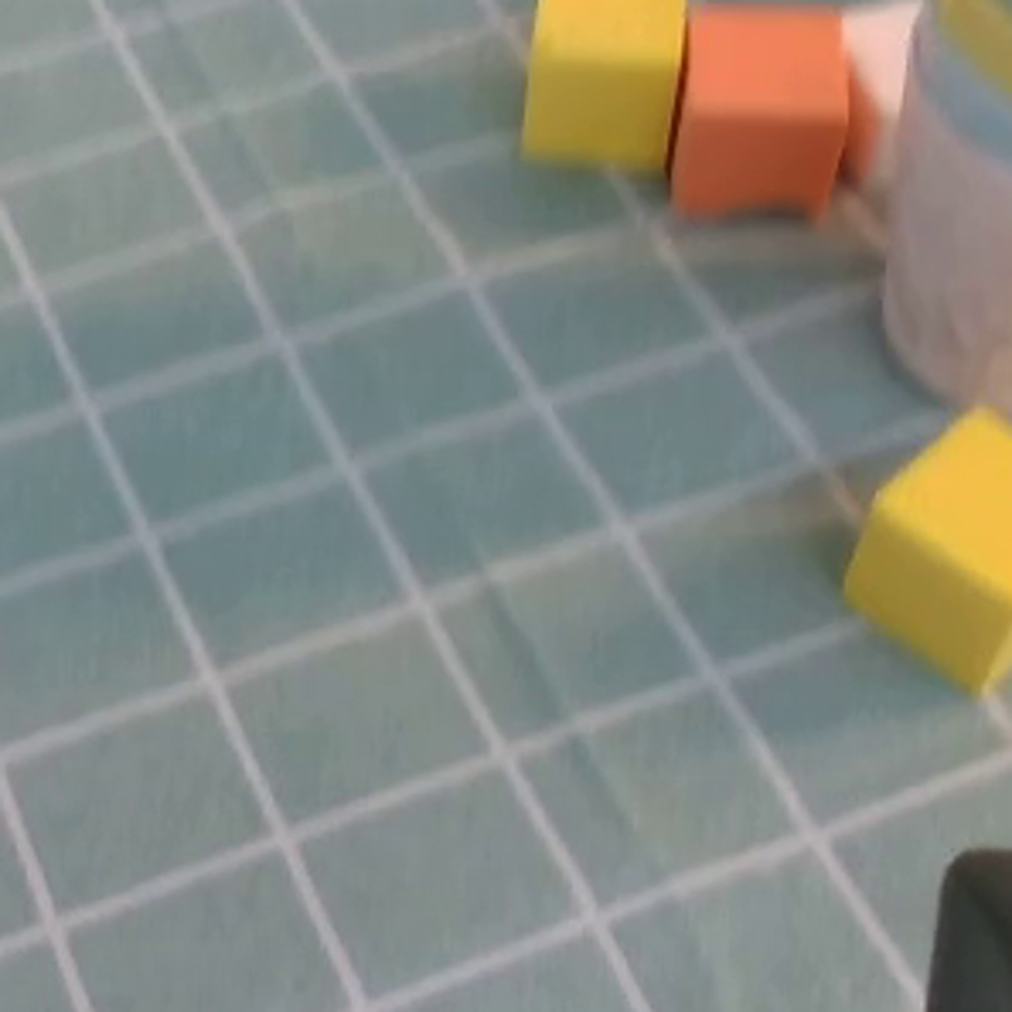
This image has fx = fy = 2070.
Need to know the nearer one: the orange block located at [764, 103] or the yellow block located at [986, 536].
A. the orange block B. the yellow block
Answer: B
